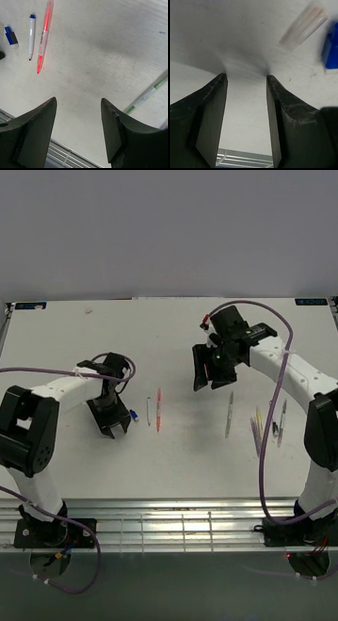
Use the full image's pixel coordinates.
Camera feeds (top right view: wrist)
The blue pen cap at (336, 45), left of the hand or right of it?
Answer: Right, no doubt.
What's the distance from my viewpoint to the blue pen cap at (336, 45)?
Answer: It's 114 mm away.
